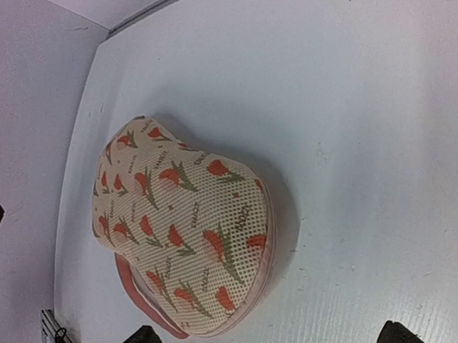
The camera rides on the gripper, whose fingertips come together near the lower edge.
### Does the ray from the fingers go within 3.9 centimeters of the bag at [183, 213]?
No.

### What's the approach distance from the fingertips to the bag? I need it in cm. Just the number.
16.0

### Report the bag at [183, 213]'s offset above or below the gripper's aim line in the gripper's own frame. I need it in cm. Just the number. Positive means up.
-3.9

